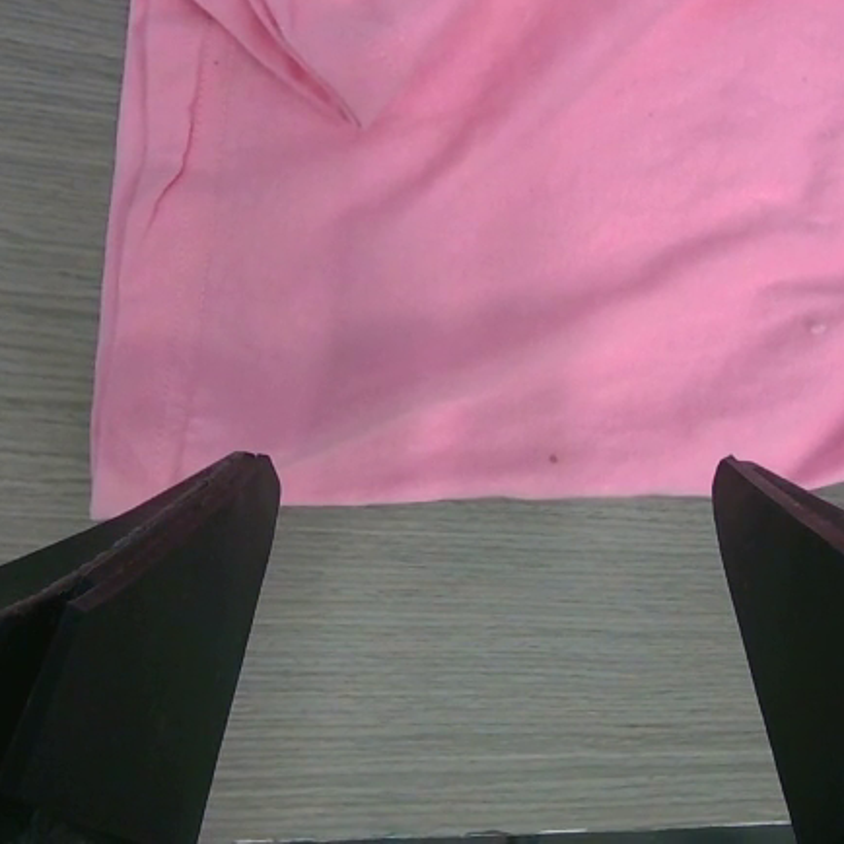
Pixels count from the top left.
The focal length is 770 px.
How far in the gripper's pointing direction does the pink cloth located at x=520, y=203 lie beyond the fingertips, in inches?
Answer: Around 4.3 in
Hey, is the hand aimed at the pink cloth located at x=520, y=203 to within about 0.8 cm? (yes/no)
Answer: No
